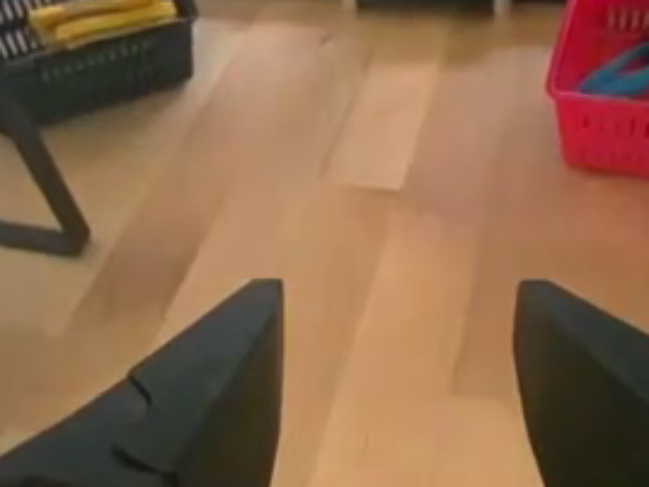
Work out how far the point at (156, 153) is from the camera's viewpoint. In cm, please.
46.6 centimetres
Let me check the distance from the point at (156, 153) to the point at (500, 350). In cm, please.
23.6 centimetres
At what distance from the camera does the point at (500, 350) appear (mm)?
346 millimetres
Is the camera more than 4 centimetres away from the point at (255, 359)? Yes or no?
yes
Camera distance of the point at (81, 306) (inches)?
15.5 inches
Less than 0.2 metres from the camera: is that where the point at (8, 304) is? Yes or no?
no
